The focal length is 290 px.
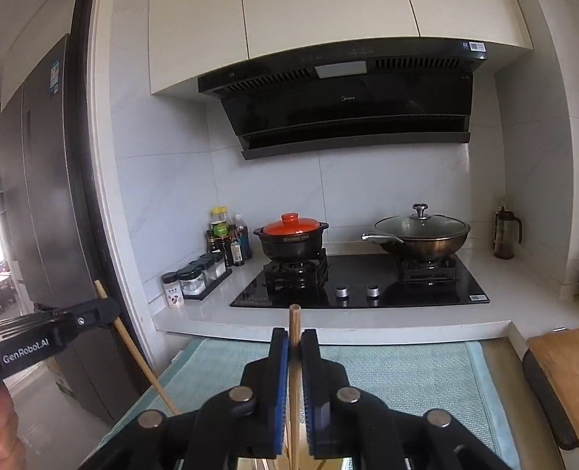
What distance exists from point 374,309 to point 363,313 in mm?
33

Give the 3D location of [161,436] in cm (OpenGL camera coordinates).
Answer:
(-3.3, -5.1, -5.7)

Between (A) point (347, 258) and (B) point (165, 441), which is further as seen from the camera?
(A) point (347, 258)

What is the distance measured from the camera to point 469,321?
0.585 meters

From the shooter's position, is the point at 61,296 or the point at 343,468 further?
the point at 61,296

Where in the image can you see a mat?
(393,382)

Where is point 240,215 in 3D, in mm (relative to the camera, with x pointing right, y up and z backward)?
(-215, 85, -1268)

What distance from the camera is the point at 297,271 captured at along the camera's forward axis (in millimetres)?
947

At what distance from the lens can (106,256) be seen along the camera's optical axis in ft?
2.452

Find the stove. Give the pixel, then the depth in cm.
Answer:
(359, 284), 88.7 cm

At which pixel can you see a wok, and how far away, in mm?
[421,234], 761 mm

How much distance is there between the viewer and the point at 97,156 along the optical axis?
2.199 ft

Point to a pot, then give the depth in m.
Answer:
[293,239], 0.906 m

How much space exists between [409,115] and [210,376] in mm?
1007

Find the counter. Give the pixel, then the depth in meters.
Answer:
(345, 322), 0.692 meters

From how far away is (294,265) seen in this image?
3.171ft

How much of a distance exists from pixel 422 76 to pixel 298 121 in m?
0.468

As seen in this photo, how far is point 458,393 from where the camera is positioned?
44.8 cm

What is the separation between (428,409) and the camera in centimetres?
43.5

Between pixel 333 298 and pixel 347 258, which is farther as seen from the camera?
pixel 347 258

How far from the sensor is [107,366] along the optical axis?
93.9cm

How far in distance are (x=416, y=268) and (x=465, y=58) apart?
0.663 metres
